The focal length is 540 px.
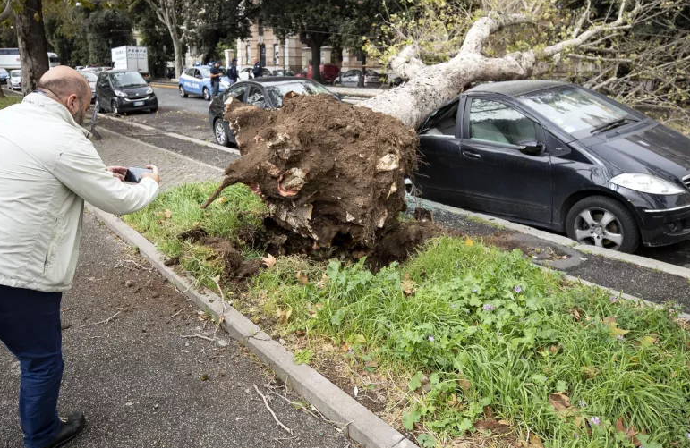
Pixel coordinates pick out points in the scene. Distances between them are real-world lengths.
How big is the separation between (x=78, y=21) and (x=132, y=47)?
19832mm

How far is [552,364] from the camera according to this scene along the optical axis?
2.83m

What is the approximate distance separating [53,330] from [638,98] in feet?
32.4

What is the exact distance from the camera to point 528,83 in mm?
6202

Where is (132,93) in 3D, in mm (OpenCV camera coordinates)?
(-7667, -4723, 18927)

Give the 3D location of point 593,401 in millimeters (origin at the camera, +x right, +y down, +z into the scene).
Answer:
(1151, 813, 2551)

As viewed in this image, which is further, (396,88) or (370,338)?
(396,88)

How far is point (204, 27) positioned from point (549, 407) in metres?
40.2

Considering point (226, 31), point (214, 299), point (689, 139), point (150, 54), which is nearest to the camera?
point (214, 299)

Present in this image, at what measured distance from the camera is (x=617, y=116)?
19.2ft

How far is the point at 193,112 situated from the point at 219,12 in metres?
21.2

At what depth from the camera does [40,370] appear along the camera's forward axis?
8.35 ft

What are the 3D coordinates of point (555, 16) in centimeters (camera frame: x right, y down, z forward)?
(434, -429, 1079)

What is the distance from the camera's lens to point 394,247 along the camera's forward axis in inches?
180

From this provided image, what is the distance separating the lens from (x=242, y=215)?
534 cm

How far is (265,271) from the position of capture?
4.24 meters

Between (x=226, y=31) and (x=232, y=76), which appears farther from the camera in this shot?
(x=226, y=31)

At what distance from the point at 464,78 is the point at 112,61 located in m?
46.2

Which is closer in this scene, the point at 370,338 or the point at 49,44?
the point at 370,338

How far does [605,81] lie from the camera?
369 inches

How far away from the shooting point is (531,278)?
3787 mm

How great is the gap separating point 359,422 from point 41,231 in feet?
5.72

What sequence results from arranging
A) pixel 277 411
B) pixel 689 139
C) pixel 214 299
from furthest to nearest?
1. pixel 689 139
2. pixel 214 299
3. pixel 277 411
